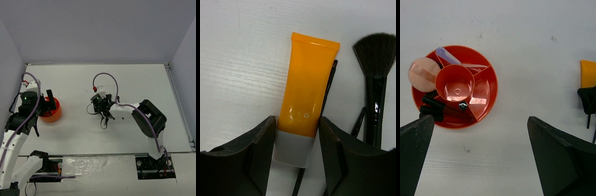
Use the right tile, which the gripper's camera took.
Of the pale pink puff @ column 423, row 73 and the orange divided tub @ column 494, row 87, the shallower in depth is the pale pink puff.
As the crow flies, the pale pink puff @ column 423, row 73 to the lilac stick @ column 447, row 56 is 5.4 centimetres.
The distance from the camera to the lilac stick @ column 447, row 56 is 27.9 centimetres.
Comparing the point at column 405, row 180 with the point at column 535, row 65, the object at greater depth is the point at column 535, row 65.
